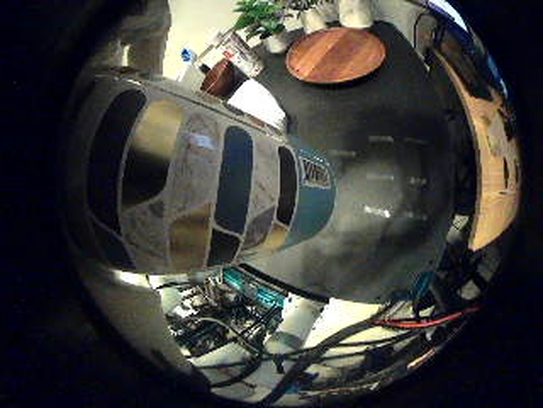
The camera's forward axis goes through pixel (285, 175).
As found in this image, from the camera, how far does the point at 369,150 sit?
0.217 metres

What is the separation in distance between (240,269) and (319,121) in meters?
0.575

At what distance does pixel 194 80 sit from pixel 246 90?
1.243 ft

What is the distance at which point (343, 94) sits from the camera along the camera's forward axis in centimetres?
25.2

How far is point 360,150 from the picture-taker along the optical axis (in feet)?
0.738

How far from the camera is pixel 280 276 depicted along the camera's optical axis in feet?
0.842

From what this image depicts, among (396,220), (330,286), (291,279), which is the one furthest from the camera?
(291,279)

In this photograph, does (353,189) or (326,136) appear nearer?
(353,189)

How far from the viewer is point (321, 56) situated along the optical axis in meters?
0.249

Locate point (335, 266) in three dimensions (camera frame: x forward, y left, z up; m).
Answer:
(0.211, -0.094, -0.188)

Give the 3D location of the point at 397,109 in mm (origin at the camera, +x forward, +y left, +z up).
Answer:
(195, -229, 131)

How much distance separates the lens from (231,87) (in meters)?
0.451

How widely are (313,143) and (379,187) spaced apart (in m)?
0.160

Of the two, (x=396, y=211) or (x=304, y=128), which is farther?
(x=304, y=128)

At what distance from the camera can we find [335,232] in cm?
22.5

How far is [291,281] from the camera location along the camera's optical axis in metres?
0.244

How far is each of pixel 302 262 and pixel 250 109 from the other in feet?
1.364

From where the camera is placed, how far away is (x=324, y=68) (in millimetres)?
241

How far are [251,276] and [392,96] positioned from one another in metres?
0.691

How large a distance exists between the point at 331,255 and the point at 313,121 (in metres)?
0.289

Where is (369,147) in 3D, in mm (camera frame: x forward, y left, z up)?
(218, -155, 49)

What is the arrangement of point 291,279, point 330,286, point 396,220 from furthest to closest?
point 291,279, point 330,286, point 396,220

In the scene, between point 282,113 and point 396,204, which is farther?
point 282,113
